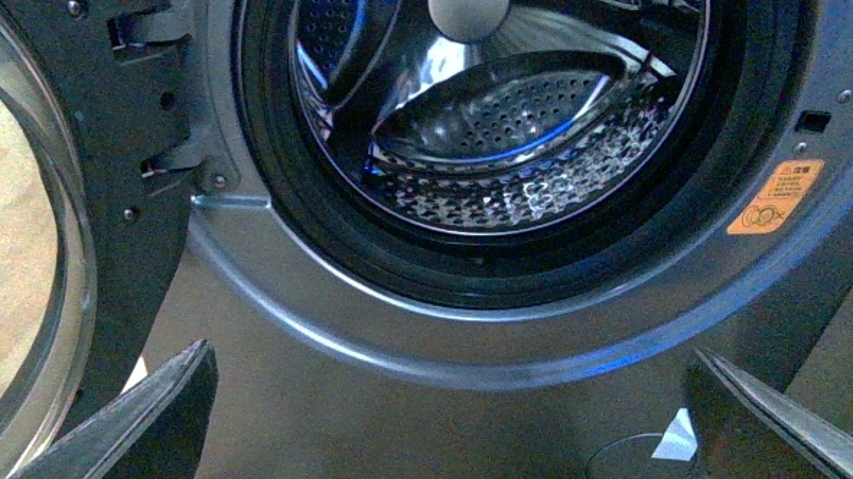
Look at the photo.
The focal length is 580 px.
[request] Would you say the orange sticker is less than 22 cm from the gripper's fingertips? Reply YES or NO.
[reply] NO
